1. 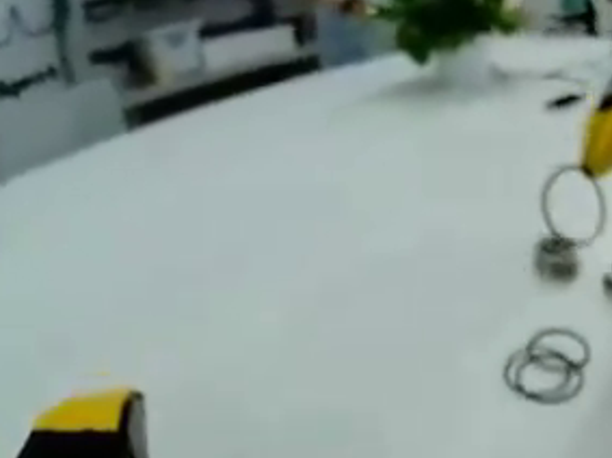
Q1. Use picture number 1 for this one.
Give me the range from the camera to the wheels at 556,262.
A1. About 34.1 centimetres.

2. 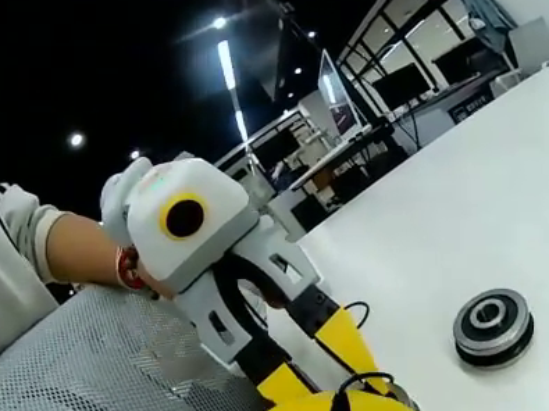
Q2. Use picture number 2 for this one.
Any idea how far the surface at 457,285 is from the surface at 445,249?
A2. About 5.7 centimetres.

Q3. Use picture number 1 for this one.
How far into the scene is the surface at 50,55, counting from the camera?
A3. About 220.4 centimetres.

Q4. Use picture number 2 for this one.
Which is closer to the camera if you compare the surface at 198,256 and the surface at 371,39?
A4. The surface at 198,256.

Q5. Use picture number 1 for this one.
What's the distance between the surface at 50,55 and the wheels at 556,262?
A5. About 269.8 centimetres.

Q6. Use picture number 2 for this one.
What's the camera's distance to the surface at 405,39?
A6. About 359.9 centimetres.

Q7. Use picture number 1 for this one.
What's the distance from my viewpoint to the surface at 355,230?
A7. About 48.3 centimetres.

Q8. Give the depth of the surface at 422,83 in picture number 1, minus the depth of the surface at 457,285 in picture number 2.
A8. 92.9 centimetres.

